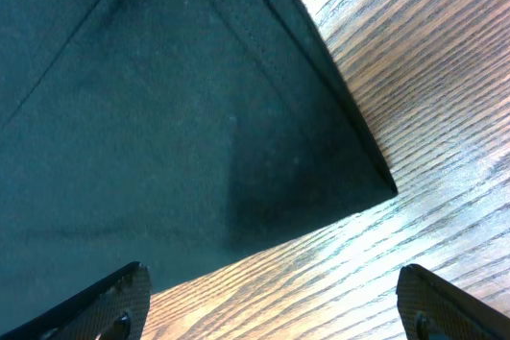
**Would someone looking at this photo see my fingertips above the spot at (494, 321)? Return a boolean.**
true

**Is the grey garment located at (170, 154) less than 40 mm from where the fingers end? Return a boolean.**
false

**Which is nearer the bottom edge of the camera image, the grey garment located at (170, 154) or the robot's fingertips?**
the robot's fingertips

